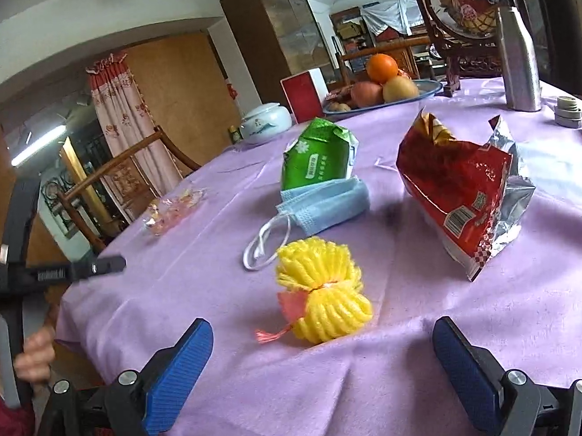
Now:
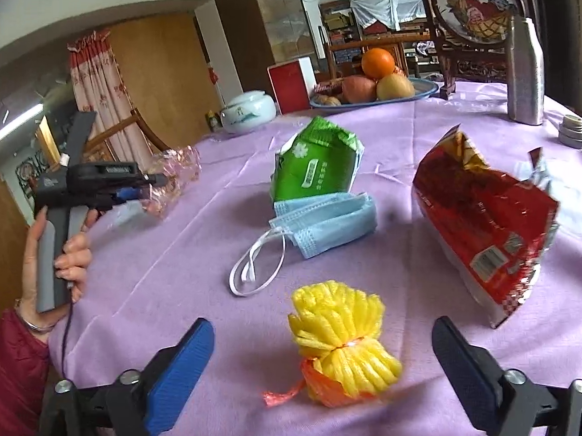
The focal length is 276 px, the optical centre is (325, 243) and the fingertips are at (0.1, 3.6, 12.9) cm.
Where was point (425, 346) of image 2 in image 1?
[404, 297]
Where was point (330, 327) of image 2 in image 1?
[303, 269]
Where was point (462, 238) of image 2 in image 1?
[437, 203]
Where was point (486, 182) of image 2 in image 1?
[454, 153]
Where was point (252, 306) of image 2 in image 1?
[261, 276]
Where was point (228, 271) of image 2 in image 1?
[243, 252]
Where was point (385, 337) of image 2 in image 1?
[369, 291]
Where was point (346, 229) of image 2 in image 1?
[339, 206]
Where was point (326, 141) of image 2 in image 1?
[324, 137]
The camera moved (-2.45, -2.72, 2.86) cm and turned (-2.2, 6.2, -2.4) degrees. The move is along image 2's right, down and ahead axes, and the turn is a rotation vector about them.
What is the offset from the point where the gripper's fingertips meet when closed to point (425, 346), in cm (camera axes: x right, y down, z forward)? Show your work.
In image 1: (404, 297)
Lens distortion: too large to triangulate
Depth ≈ 12.9 cm
Right of the camera ≈ 5.2 cm
Down from the camera ≈ 5.3 cm
From the fingertips = (right, down, depth) − fingertips = (5.2, 5.3, 12.9) − (0.1, 3.6, 12.9) = (5.1, 1.7, 0.0) cm
If I closed now, would that point be between the fingertips? no
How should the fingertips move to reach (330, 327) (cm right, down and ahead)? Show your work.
In image 1: (303, 269)
Lens distortion: small
Without the rotation = (303, 269) rotated by (2.2, -6.2, 2.4) degrees = (272, 257)
Parallax in y = 257 − 327 = -70 px
Pixels from centre = 257 − 243 = 14 px
Depth = (focal length × move down − pixels from centre × move ahead) ÷ parallax = (276 × (-2.72) − 14 × 2.86) ÷ (-70) = (-750.72 − 40.04) ÷ (-70) = -790.76 ÷ (-70) = 11.3 cm
Right of the camera = (x − centre x) × depth ÷ focal length = (330 − 325) × 11.3 ÷ 276 = 0.2 cm
Down from the camera = (y − centre y) × depth ÷ focal length = (327 − 243) × 11.3 ÷ 276 = 3.4 cm
From the fingertips = (right, down, depth) − fingertips = (0.2, 3.4, 11.3) − (0.1, 3.6, 12.9) = (0.1, -0.2, -1.6) cm
If I closed now, would that point be between the fingertips? yes
